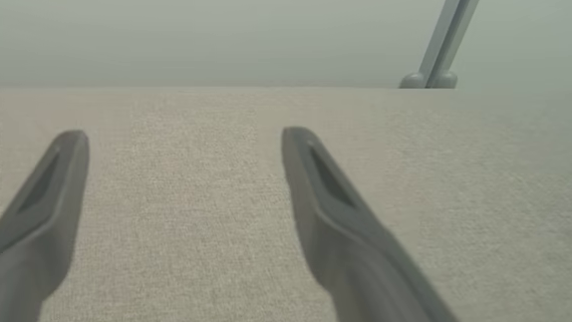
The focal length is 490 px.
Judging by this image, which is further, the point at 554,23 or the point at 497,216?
the point at 554,23

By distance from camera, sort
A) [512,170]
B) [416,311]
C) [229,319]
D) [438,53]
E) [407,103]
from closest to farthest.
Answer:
1. [416,311]
2. [229,319]
3. [512,170]
4. [407,103]
5. [438,53]

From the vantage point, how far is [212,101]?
1.451 ft

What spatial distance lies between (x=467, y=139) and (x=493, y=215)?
0.108m

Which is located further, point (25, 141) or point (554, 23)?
point (554, 23)

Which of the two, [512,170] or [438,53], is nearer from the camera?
[512,170]

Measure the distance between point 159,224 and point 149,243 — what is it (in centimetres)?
1.7

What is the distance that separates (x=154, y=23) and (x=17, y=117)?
1.375 feet

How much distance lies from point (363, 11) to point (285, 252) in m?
0.636

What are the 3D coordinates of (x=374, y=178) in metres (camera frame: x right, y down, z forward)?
(0.064, 0.012, 0.382)

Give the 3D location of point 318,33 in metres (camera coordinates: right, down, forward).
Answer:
(0.055, -0.219, 0.841)

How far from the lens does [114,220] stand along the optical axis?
0.954 ft

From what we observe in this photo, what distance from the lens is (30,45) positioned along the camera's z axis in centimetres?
69.4

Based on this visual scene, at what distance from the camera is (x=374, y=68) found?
3.022ft

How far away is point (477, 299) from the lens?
307 millimetres

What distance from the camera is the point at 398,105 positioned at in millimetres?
506

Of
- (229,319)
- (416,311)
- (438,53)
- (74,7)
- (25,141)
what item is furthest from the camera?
(438,53)

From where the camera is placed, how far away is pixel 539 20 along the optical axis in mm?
972

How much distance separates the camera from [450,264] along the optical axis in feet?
1.067

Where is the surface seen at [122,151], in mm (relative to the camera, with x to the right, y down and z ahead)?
(-121, -7, 350)

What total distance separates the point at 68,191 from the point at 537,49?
1.090 meters

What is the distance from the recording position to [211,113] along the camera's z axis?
0.421 metres

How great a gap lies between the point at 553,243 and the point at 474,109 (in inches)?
7.91
